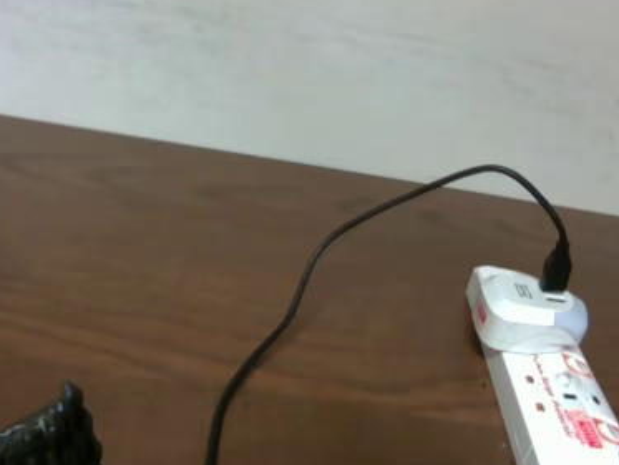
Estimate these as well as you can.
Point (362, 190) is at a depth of 22.5 in.
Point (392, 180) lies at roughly 24.0 in from the camera.
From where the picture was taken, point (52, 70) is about 23.5 in away.
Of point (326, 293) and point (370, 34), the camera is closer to point (326, 293).
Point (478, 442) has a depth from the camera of 11.7 in.
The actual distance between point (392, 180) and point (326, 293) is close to 9.5 in.
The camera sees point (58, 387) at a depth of 12.1 in.
